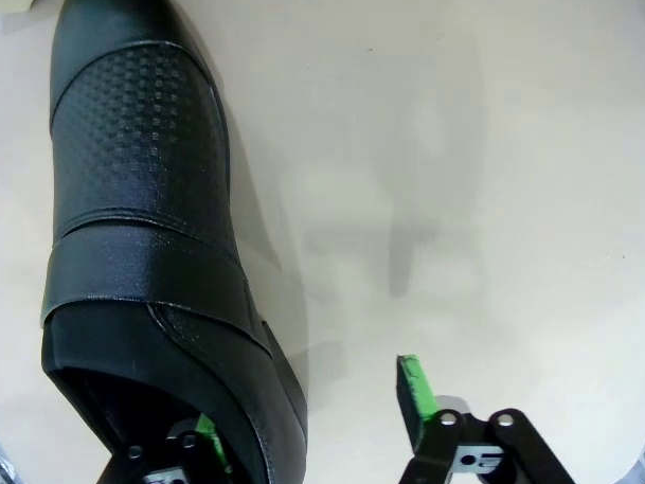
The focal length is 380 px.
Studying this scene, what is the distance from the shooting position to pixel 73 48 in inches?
4.91

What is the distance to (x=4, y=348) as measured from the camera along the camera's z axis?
0.209 m

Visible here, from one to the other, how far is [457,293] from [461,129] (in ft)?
0.260

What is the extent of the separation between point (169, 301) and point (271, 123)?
0.101 m

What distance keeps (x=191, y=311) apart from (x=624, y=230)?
8.64 inches

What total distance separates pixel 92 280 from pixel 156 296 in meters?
0.019

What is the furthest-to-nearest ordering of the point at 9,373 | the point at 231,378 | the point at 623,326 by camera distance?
the point at 9,373 > the point at 623,326 > the point at 231,378

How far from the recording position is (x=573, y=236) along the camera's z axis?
17.3 centimetres

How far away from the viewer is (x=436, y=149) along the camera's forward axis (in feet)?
0.549

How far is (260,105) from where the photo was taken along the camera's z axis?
0.166m

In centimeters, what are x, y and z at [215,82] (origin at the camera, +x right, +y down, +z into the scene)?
(-4.9, -7.4, 16.4)

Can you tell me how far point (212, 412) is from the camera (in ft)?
0.313

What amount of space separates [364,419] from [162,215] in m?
0.161

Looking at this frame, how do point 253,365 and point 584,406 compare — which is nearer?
point 253,365

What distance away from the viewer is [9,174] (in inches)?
7.05

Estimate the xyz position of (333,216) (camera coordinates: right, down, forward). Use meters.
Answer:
(0.005, -0.012, 0.176)

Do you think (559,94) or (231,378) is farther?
(559,94)

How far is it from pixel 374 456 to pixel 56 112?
249 mm

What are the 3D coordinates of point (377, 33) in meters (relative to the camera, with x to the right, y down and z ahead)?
(0.025, -0.095, 0.156)

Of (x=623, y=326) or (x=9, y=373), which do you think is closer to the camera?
(x=623, y=326)

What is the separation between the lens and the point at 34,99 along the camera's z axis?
0.552 feet

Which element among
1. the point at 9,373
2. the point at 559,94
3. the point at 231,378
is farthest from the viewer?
the point at 9,373

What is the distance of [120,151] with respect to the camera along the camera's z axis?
0.354ft
